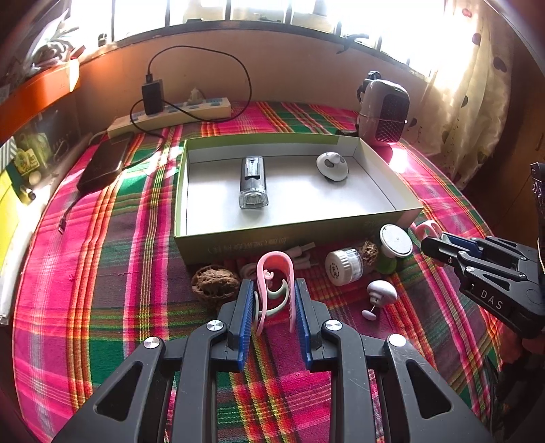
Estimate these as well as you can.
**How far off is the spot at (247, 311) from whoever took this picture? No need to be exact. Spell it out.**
nine centimetres

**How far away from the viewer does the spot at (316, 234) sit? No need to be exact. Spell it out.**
sixteen centimetres

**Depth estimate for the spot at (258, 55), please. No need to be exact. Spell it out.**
thirty-six centimetres

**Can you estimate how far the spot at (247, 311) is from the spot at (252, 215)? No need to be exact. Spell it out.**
twelve centimetres

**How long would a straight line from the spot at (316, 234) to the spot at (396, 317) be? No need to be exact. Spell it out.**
ten centimetres

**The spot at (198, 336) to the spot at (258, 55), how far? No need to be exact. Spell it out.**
fifty-three centimetres

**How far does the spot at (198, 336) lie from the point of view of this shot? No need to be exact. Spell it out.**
seven centimetres

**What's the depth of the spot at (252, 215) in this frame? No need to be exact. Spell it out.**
nineteen centimetres

